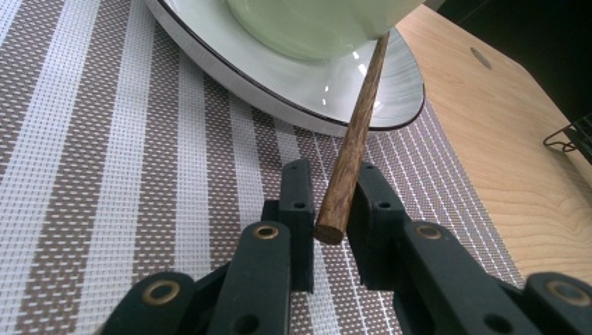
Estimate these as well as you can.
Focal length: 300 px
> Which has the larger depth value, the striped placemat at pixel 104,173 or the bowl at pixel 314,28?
Probably the bowl.
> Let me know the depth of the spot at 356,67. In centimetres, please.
21 centimetres or so.
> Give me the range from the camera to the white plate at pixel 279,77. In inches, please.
It's 6 inches away.
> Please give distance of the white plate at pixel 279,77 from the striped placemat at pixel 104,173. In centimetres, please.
That's roughly 10 centimetres.
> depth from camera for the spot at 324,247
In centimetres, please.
Somewhere near 13 centimetres.
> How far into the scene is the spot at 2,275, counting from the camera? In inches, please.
I'd say 3 inches.
